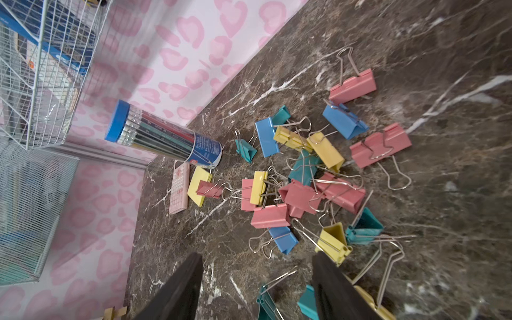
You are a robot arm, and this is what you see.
**Question:** A bar sliding in from the left side of the image would reach which one last, the pink binder clip near [358, 86] or the blue binder clip near [265, 130]?
**Answer:** the pink binder clip

**Question:** Does moving the pink binder clip near [358, 86] a short way to the right in the image take it farther from the blue binder clip near [265, 130]?
**Answer:** yes

**Question:** Looking from the bottom of the picture upward, is the yellow clip near [331, 158] seen later than the pink binder clip near [358, 86]?
**Answer:** no

**Question:** Does a band rising from the image's bottom edge touch the pink binder clip near [358, 86] before it touches the yellow clip near [331, 158]?
**Answer:** no

